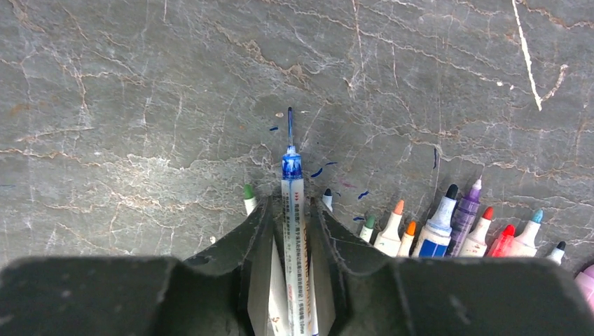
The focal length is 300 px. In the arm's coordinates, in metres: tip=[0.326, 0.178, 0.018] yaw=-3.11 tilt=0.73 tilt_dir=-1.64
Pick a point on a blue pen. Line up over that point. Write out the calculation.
Blue pen: at (291, 171)
Going straight down, the gripper lands at: (292, 203)
Offset right in the image: about 0.001 m
Offset up in the image: about 0.016 m
Image right, in the arm's axes = (cos(yaw), sin(yaw)) = (cos(-3.11), sin(-3.11)) = (-1.000, -0.032)
Image up, in the arm's axes = (-sin(yaw), cos(yaw)) = (0.032, -1.000)
Move = offset right * image right + offset up * image up = 0.001 * (-1.000, -0.032) + 0.016 * (0.032, -1.000) = (0.000, -0.016) m
New position = tip + move = (0.326, 0.178) + (0.000, -0.016) = (0.326, 0.162) m
Distance to move = sqrt(0.000^2 + (-0.016)^2) = 0.016 m
Lined up before moving (within 0.02 m)? 0.016 < 0.02, so yes
